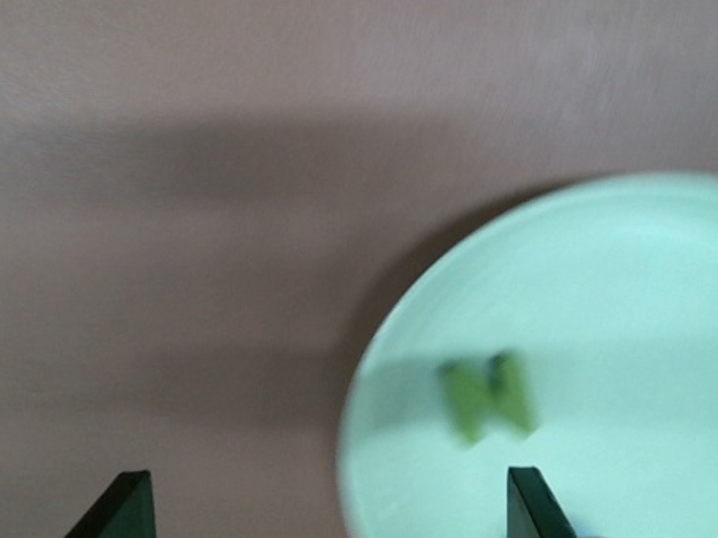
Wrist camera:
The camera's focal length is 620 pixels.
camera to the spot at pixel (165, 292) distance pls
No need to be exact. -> about 236 millimeters
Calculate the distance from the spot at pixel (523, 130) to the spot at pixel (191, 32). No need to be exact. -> about 120 millimeters
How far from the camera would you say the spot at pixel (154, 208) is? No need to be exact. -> about 229 millimeters
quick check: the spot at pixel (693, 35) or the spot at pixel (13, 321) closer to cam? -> the spot at pixel (693, 35)
